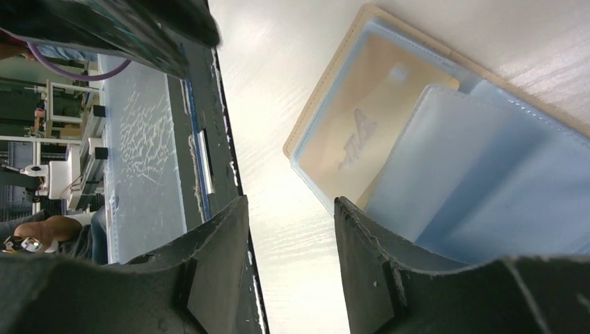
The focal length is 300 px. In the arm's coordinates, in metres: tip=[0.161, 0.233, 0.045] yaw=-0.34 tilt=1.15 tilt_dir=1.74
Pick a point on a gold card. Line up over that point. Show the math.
Gold card: pixel (345, 153)
Spot straight below the gripper: (341, 198)
Error right in the image ≈ 0.009 m
Error up in the image ≈ 0.025 m
Image right, in the arm's axes = (cos(yaw), sin(yaw)) = (cos(-0.34), sin(-0.34)) = (0.943, -0.333)
Image up, in the arm's axes = (-sin(yaw), cos(yaw)) = (0.333, 0.943)
Move = error right · image right + error up · image up = 0.009 · (0.943, -0.333) + 0.025 · (0.333, 0.943) = (0.017, 0.021) m
Target = tip + move = (0.161, 0.233) + (0.017, 0.021) = (0.178, 0.254) m
Length of the move = √(0.017² + 0.021²) = 0.027 m
Lined up to begin with (within 0.02 m)? 0.027 ≥ 0.02, so no
